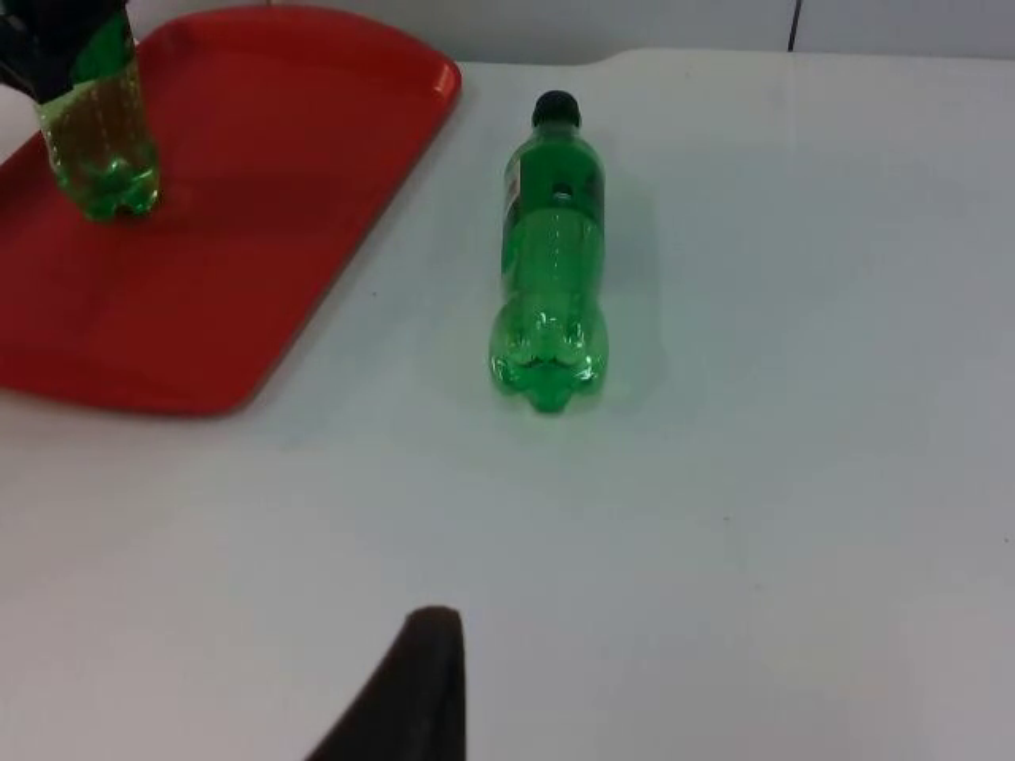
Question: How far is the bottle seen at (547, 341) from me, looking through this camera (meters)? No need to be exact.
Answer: roughly 0.48 m

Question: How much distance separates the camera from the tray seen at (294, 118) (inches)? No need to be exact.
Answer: roughly 27 in

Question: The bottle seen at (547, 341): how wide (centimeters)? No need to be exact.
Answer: roughly 6 cm

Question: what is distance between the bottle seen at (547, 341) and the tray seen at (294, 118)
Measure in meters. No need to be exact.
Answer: roughly 0.32 m

